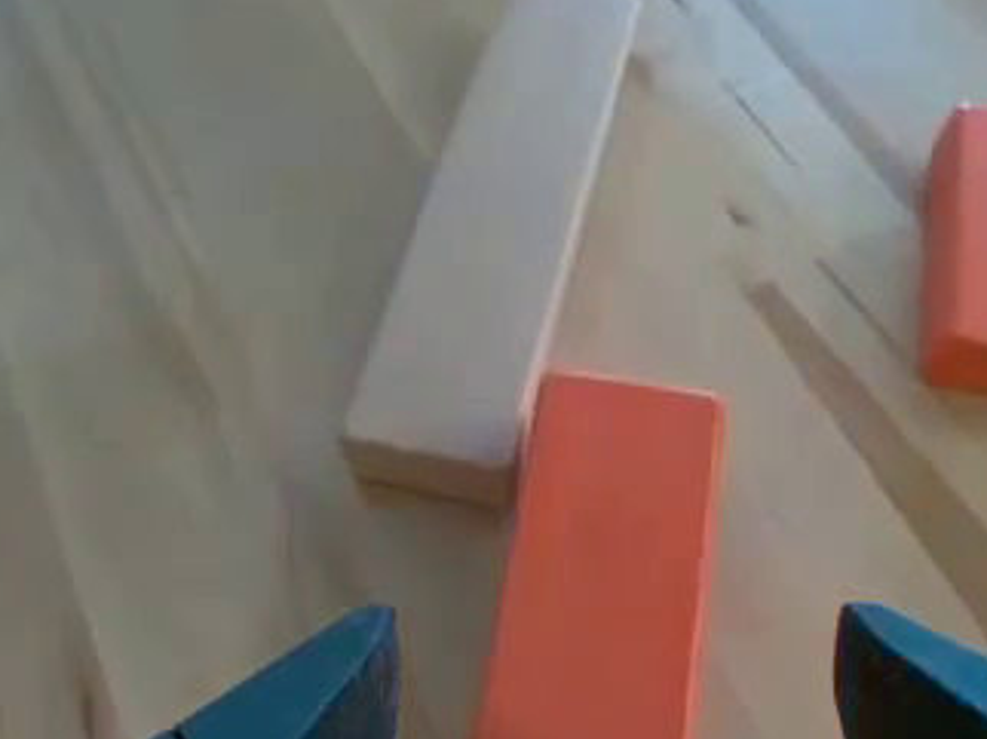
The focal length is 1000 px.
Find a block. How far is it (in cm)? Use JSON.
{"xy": [436, 421], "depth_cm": 16.9}
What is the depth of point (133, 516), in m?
0.174
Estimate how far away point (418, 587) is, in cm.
17.0
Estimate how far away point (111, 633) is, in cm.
16.4
